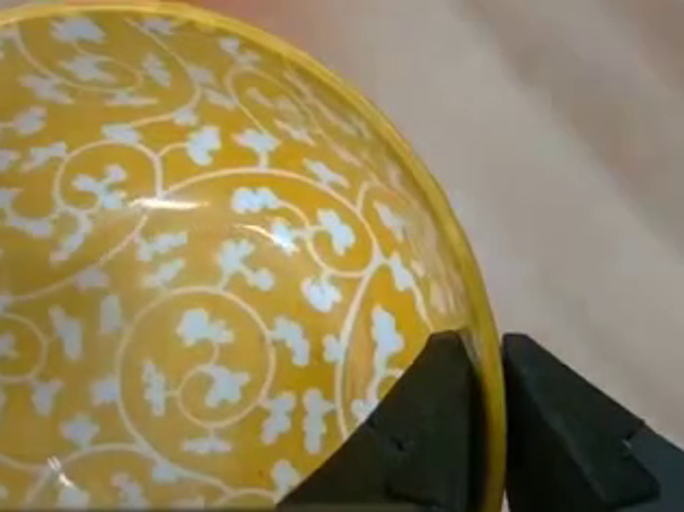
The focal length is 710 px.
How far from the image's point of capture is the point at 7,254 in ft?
0.476

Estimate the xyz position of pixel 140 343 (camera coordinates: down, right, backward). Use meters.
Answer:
(0.018, -0.041, -0.149)

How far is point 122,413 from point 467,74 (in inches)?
6.90

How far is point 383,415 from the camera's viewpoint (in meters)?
0.078

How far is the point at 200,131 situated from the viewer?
13.6 cm

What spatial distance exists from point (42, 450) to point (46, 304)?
0.029m

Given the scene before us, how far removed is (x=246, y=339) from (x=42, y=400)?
4.2 centimetres

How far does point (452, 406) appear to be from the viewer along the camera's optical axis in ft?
0.258

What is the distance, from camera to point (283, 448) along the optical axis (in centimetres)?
14.2

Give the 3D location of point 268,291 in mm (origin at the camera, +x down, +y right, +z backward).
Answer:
(7, -14, -144)

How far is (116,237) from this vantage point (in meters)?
0.148

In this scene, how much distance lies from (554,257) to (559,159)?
0.120 feet

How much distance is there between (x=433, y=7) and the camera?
263 mm

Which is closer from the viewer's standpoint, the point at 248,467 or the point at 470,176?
the point at 248,467

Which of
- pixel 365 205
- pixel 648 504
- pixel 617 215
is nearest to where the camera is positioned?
pixel 648 504

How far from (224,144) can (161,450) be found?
0.063 metres

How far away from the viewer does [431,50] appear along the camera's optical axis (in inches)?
10.30

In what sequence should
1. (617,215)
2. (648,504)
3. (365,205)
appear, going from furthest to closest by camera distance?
(617,215), (365,205), (648,504)

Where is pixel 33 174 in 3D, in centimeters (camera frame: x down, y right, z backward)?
(-1.6, -5.8, -14.0)

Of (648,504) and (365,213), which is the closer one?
(648,504)

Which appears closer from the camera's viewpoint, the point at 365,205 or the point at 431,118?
the point at 365,205

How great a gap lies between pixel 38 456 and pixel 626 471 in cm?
12.2

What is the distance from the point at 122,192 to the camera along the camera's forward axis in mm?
145
